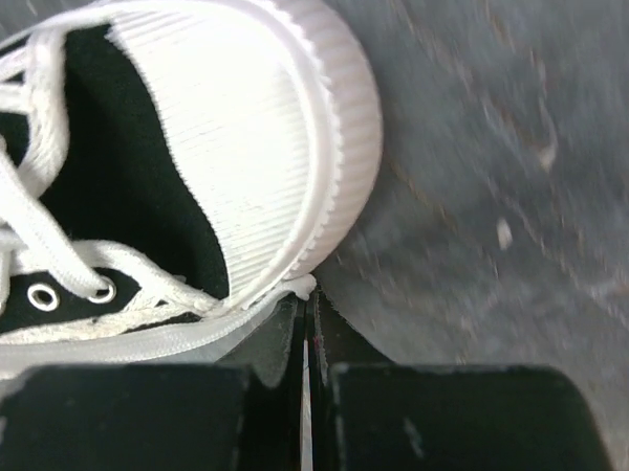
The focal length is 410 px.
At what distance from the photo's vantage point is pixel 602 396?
6.06 inches

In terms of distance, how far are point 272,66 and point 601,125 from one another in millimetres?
98

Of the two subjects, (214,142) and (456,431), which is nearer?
(456,431)

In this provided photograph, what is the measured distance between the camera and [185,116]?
0.093 metres

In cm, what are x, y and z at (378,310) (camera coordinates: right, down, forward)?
(2.4, 2.8, 15.3)

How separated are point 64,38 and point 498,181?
0.403 ft

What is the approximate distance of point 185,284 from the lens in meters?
0.111

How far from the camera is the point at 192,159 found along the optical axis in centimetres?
9.7

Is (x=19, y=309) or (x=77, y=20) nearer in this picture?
(x=77, y=20)

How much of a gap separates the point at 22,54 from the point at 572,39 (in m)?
0.138

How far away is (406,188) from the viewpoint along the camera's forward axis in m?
0.134

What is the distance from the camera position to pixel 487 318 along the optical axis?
0.486 ft

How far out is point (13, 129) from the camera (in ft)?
0.297

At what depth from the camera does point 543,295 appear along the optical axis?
0.465ft

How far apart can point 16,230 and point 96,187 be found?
20 mm

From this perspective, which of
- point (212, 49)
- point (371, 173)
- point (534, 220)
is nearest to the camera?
point (212, 49)

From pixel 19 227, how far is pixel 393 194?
0.104m

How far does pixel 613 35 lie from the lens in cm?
11.0

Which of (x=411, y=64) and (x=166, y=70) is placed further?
(x=411, y=64)

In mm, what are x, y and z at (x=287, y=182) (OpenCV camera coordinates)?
(-6, -12, 96)

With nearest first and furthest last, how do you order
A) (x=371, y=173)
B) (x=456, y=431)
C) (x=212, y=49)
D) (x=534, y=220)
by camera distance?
1. (x=456, y=431)
2. (x=212, y=49)
3. (x=371, y=173)
4. (x=534, y=220)

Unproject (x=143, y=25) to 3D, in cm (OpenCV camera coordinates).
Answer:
(-3.7, -4.5, 8.7)

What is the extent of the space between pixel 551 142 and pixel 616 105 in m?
0.019
